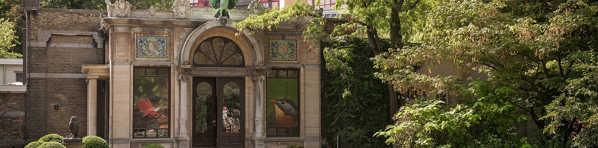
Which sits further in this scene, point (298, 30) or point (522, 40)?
point (298, 30)

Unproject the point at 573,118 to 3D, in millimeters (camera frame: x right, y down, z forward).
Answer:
(5985, 971, 14422)

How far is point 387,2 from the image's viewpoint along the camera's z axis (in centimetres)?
1983

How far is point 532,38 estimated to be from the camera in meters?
15.2

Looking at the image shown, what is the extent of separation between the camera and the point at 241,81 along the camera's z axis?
21844mm

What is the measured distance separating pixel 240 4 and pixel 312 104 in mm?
23334

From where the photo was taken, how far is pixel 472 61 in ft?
52.4

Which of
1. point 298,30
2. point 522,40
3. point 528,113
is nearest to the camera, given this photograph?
point 522,40

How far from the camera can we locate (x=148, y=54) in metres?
20.9

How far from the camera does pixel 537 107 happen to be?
17578 millimetres

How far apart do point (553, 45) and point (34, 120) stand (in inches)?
694

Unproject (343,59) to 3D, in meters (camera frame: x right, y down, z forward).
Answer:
(1.53, -0.50, 22.48)

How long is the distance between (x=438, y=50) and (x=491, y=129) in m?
2.46

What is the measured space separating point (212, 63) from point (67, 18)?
599cm

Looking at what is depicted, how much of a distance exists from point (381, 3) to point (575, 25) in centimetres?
648

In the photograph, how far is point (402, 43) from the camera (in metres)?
21.4

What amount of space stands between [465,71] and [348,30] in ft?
13.0

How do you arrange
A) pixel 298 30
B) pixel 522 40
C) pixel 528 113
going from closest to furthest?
1. pixel 522 40
2. pixel 528 113
3. pixel 298 30

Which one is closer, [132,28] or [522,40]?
[522,40]

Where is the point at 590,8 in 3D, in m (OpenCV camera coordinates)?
(6.25, -1.41, 14.18)

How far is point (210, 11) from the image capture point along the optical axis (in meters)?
21.4

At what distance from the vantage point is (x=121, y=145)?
2059 cm

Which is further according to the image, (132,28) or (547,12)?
(132,28)
